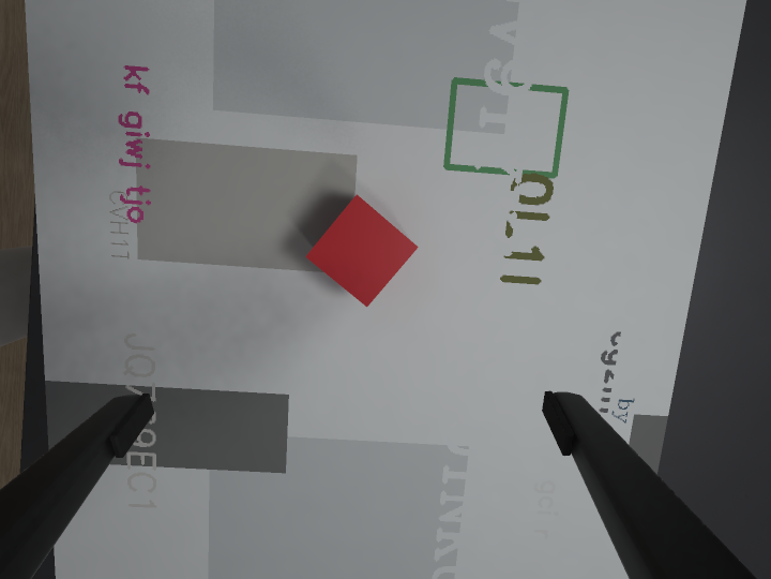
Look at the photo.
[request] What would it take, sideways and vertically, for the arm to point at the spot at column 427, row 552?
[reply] right: 33 mm / down: 184 mm
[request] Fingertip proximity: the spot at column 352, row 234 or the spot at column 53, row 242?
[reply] the spot at column 352, row 234
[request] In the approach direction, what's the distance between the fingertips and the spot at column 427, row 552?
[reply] 101 mm
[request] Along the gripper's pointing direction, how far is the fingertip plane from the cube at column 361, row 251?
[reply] 108 mm
